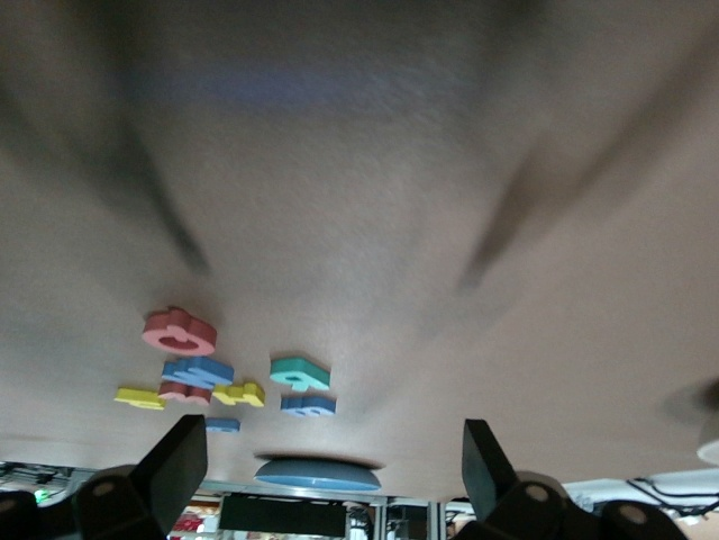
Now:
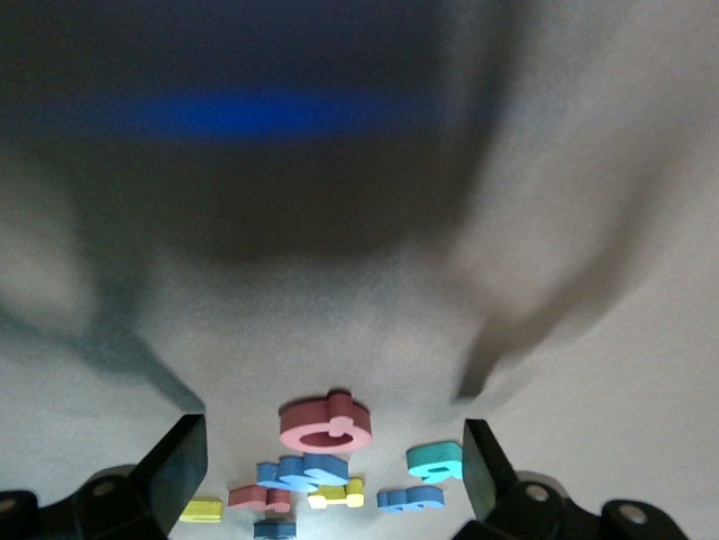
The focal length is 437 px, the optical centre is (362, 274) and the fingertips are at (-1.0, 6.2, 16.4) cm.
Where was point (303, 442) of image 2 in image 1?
[161, 342]
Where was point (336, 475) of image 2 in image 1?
[219, 375]
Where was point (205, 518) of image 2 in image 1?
[149, 404]
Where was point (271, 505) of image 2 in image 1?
[191, 398]
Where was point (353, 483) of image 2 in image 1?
[247, 385]
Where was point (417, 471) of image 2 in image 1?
[277, 378]
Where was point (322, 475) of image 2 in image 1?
[206, 374]
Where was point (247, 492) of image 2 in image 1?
[170, 384]
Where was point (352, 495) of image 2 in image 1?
[246, 395]
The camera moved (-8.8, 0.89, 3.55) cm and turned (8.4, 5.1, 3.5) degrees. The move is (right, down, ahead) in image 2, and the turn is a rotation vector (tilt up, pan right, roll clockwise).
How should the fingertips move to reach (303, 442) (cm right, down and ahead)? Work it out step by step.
Same point in image 1: (161, 342)
Lens distortion: small
Without the rotation = (161, 342) rotated by (-8.4, -5.1, -3.5) degrees = (110, 429)
Disparity in x = 110 - 303 = -193 px
Pixels from centre = 110 - 362 = -252 px
Depth = (focal length · move right - pixels from centre · move ahead) / disparity = (437 · (-8.8) - (-252) · 3.55) / (-193) = (-3845.6 - (-894.6)) / (-193) = -2951 / (-193) = 15.3 cm
Right of the camera = (x - centre x) · depth / focal length = (303 - 362) · 15.3 / 437 = -2.1 cm
Down from the camera = (y - centre y) · depth / focal length = (442 - 274) · 15.3 / 437 = 5.9 cm
Offset = (right, down, depth) - fingertips = (-2.1, 5.9, 15.3) - (-1.0, 6.2, 16.4) = (-1.1, -0.3, -1.1) cm
Is that point where the fingertips would close? yes
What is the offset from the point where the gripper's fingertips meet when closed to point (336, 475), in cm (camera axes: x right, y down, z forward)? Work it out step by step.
Same point in image 1: (219, 375)
Lens distortion: small
Without the rotation = (219, 375) rotated by (-8.4, -5.1, -3.5) degrees = (175, 461)
Disparity in x = 175 - 336 = -161 px
Pixels from centre = 175 - 362 = -187 px
Depth = (focal length · move right - pixels from centre · move ahead) / disparity = (437 · (-8.8) - (-187) · 3.55) / (-161) = (-3845.6 - (-663.85)) / (-161) = -3181.75 / (-161) = 19.8 cm
Right of the camera = (x - centre x) · depth / focal length = (336 - 362) · 19.8 / 437 = -1.2 cm
Down from the camera = (y - centre y) · depth / focal length = (475 - 274) · 19.8 / 437 = 9.1 cm
Offset = (right, down, depth) - fingertips = (-1.2, 9.1, 19.8) - (-1.0, 6.2, 16.4) = (-0.2, 2.9, 3.4) cm
Is that point where the fingertips would close? no
